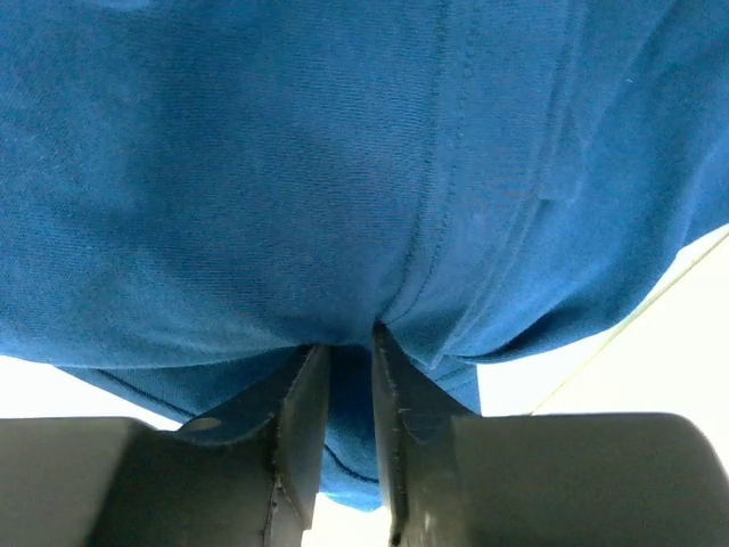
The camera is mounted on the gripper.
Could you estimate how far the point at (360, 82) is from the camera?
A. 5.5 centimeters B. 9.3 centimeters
B.
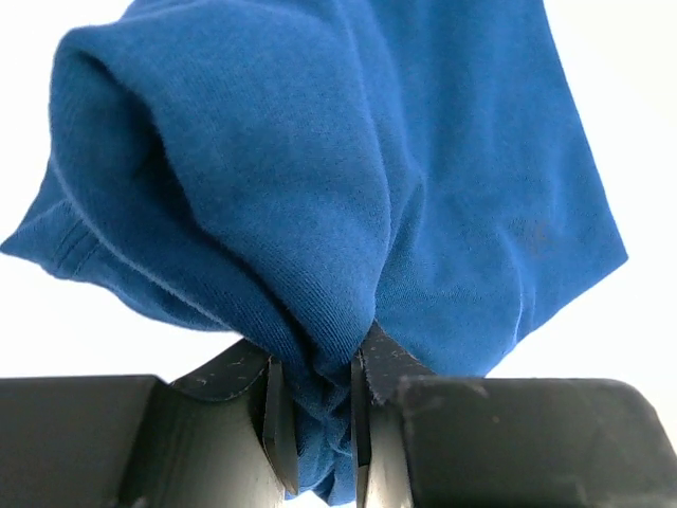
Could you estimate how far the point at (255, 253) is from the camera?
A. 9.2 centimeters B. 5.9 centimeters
A.
